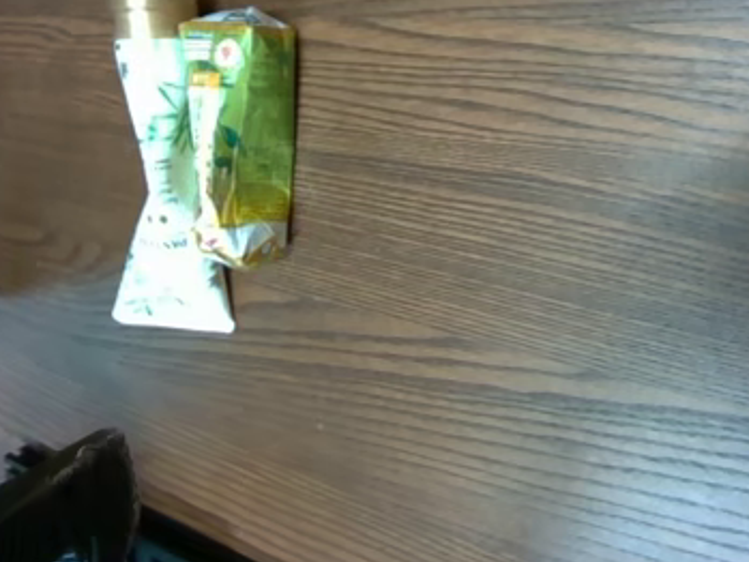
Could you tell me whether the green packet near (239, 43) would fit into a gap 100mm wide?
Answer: yes
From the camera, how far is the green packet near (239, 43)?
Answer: 35.7cm
